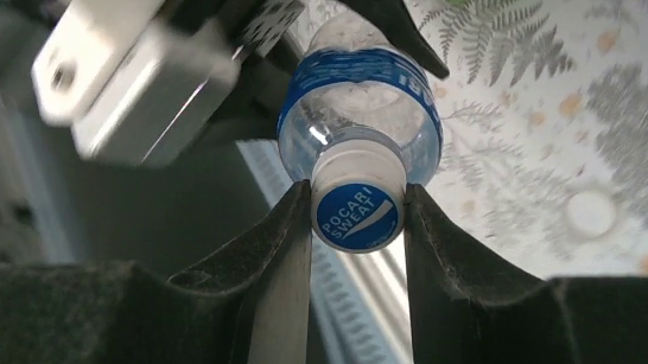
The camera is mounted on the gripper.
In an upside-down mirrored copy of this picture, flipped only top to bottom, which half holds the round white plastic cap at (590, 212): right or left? right
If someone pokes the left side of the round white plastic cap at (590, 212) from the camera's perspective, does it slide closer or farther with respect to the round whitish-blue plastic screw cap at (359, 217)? farther
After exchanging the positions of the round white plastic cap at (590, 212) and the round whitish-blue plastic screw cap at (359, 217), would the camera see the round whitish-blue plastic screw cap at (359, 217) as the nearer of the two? no
